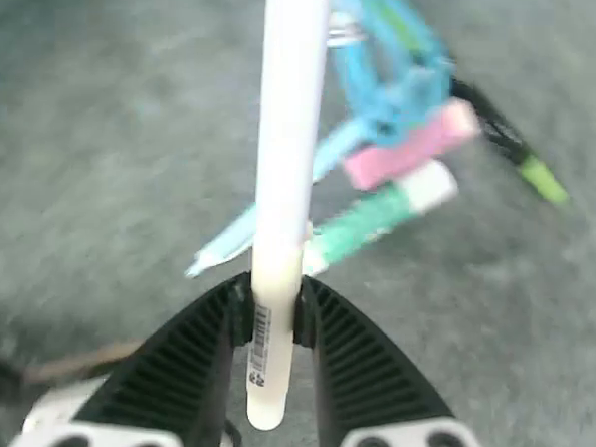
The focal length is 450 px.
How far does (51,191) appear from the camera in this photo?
0.739 ft

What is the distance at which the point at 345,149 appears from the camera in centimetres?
21.5

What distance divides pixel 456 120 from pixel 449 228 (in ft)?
0.184

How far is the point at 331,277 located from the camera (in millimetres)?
237

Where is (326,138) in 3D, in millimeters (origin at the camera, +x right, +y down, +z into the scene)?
(14, -42, 221)

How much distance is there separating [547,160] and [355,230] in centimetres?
10.3

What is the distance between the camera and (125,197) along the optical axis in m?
0.226

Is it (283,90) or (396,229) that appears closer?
(283,90)

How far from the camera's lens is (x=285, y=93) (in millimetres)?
99

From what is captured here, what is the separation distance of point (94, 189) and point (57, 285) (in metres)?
0.055

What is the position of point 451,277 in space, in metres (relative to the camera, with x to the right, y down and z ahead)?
(0.082, 0.029, 0.240)

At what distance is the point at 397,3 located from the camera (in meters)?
0.201

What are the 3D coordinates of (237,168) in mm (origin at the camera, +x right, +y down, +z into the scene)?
(-30, -27, 224)

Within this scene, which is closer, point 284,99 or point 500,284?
point 284,99

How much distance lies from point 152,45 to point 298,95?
0.468 feet

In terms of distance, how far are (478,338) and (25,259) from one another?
24.1 cm

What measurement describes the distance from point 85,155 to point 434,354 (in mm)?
208

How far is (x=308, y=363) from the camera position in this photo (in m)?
0.251

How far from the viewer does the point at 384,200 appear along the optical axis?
0.224m

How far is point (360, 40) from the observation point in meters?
0.208
